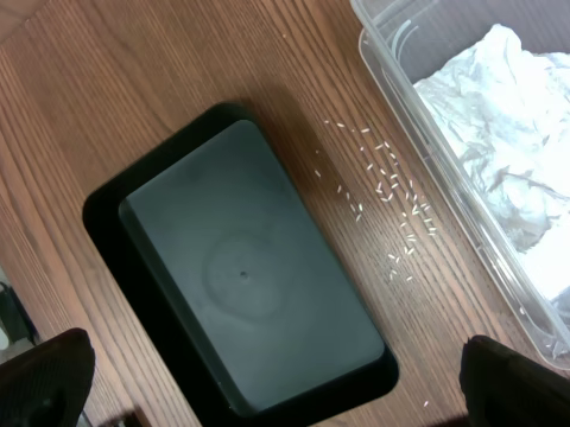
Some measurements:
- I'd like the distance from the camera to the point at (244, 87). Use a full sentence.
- In this image, the depth of the point at (244, 87) is roughly 34.8 cm.
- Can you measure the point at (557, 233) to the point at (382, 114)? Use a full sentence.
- In the real scene, the point at (557, 233) and the point at (382, 114) are separated by 16.3 cm, point to point.
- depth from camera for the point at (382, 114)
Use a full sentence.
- By my estimate, the point at (382, 114) is 32.6 cm from the camera.
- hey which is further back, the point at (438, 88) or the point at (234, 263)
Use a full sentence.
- Depth comparison of the point at (438, 88) and the point at (234, 263): the farther is the point at (234, 263).
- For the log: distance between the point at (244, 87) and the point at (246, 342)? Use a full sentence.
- In the real scene, the point at (244, 87) and the point at (246, 342) are separated by 24.0 cm, point to point.
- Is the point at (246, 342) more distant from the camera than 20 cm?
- Yep
